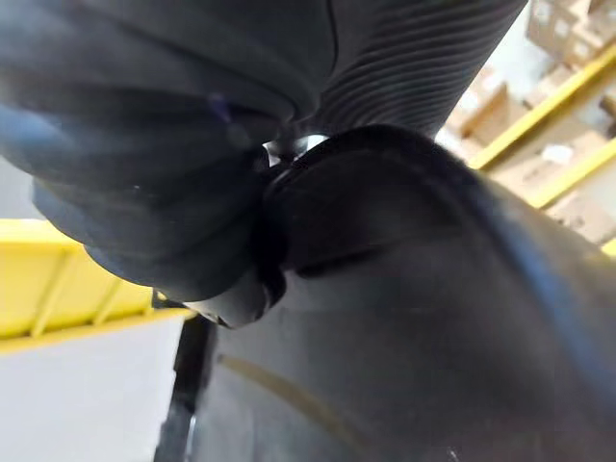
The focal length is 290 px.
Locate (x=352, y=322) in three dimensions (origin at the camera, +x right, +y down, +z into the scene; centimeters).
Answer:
(1.5, 2.3, 8.5)

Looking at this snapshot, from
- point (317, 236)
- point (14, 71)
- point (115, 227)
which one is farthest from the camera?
point (317, 236)

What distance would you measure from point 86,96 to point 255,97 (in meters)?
0.026

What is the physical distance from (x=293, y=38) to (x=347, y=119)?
0.158 ft

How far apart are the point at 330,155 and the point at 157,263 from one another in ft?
0.163

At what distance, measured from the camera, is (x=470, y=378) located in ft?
0.286

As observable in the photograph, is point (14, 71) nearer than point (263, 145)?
Yes

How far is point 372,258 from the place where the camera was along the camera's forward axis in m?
0.080

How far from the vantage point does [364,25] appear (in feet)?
0.200

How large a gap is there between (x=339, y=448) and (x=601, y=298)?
0.232 feet

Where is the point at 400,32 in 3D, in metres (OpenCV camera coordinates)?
(0.022, -0.046, 0.063)

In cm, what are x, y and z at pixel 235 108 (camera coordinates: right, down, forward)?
(-1.2, -2.4, 5.3)

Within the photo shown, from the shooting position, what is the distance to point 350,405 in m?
0.083

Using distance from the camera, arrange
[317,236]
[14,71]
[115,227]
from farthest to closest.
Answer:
[317,236], [115,227], [14,71]

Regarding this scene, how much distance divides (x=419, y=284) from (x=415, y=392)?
28 mm

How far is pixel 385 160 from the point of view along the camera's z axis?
0.067m

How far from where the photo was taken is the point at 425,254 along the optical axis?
0.232ft

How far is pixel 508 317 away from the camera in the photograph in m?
0.067

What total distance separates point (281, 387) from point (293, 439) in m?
0.016

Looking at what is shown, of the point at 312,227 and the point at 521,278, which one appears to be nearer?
the point at 521,278

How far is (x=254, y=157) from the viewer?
63mm

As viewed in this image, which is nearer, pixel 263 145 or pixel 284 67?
pixel 284 67

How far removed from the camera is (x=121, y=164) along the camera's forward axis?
49mm
